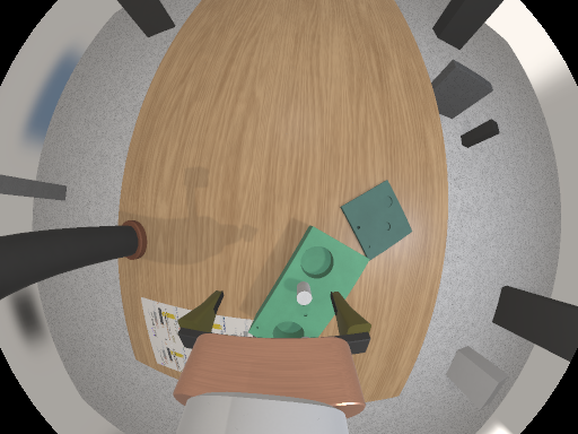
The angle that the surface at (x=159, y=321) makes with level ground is 0°.
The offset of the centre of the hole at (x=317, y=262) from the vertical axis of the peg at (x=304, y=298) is 1.7 in.
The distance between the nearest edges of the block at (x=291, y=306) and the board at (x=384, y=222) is 0.5 in.
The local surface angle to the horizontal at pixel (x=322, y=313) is 0°.
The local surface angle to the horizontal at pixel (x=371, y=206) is 0°.
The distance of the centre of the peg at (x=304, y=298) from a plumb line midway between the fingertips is 1.9 in.
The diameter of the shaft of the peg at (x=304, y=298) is 0.8 in.
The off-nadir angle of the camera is 3°.
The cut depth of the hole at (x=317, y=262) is 0.9 in.
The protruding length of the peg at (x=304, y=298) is 1.6 in.
